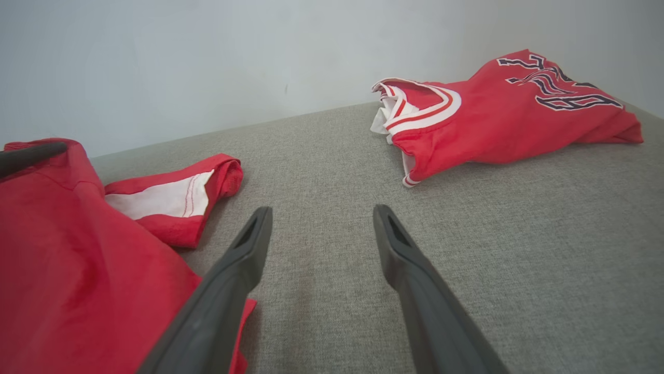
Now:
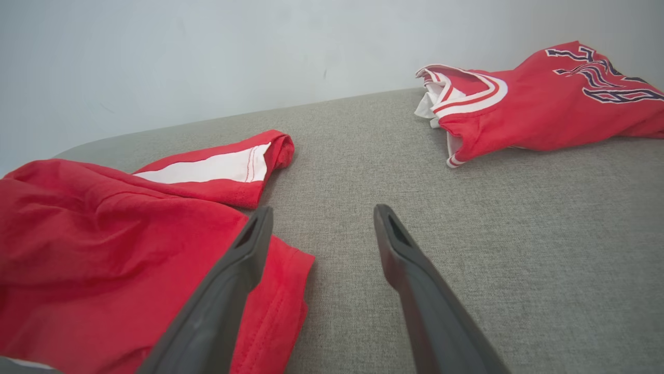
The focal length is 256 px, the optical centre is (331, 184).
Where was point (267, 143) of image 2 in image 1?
[210, 171]
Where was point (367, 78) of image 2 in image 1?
[329, 93]
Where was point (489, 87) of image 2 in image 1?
[443, 100]
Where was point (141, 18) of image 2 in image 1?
[85, 39]
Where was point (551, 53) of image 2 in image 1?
[502, 62]
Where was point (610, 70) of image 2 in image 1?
[561, 77]
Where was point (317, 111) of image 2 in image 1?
[273, 130]
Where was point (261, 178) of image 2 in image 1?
[201, 212]
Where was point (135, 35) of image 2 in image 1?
[79, 56]
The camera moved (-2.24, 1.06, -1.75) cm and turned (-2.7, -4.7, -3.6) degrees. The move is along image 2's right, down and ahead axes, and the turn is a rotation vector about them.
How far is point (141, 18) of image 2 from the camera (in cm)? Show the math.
In image 1: (85, 39)
Lens distortion: too large to triangulate
Depth ≈ 46.9 cm
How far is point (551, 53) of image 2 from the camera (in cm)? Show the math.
In image 1: (502, 62)
Lens distortion: too large to triangulate
Depth ≈ 24.8 cm
